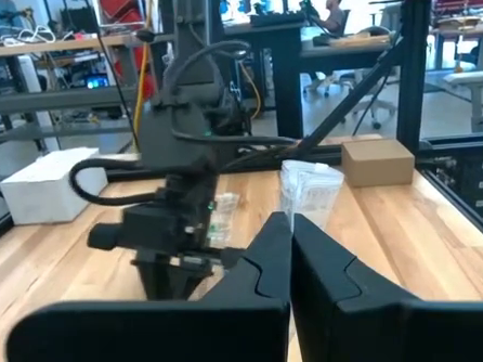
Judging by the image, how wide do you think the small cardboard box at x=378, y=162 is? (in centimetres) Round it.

about 12 centimetres

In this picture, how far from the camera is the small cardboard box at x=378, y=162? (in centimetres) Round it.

about 61 centimetres

